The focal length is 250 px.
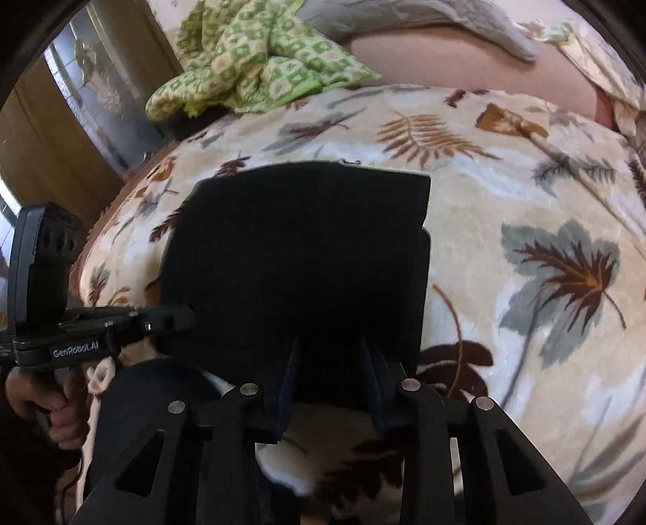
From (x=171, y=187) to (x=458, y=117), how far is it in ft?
1.567

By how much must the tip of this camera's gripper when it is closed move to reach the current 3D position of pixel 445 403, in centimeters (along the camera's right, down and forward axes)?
(3.8, 0.6, -6.0)

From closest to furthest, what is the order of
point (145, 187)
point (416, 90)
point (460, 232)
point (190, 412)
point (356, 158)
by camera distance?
point (190, 412) → point (460, 232) → point (356, 158) → point (416, 90) → point (145, 187)

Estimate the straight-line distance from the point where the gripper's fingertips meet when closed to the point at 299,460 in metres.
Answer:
0.087

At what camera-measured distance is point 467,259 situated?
15.9cm

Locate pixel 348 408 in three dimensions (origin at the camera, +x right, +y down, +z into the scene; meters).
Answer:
(0.012, 0.079, 0.135)

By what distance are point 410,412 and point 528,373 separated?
0.340 ft

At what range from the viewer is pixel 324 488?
4.70 inches

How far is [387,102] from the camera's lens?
0.344 metres

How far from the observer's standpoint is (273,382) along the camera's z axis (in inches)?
3.24

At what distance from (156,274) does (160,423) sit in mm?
229

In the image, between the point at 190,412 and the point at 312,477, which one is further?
the point at 312,477

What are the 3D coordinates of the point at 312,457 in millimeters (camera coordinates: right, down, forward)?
(-11, 116, 131)

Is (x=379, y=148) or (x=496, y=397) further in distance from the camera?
(x=379, y=148)

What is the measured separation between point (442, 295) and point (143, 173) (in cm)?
77.2

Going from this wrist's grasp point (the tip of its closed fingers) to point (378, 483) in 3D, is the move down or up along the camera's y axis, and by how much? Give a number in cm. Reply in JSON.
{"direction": "down", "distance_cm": 9.1}

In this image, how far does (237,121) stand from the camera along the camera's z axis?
483 millimetres

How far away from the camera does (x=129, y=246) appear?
28.6 cm

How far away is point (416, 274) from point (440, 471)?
13.1 centimetres

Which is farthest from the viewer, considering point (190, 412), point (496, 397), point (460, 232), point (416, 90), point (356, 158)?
point (416, 90)

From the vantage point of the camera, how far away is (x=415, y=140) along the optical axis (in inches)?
10.22

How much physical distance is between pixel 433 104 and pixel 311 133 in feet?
0.702

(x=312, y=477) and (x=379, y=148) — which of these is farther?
(x=379, y=148)

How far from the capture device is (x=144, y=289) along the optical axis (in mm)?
225

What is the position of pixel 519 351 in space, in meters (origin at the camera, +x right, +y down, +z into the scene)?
(0.118, 0.046, 0.116)

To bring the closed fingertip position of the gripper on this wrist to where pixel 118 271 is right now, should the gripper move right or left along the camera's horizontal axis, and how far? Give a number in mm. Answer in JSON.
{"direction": "left", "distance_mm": 296}

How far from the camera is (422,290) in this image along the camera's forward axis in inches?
6.10
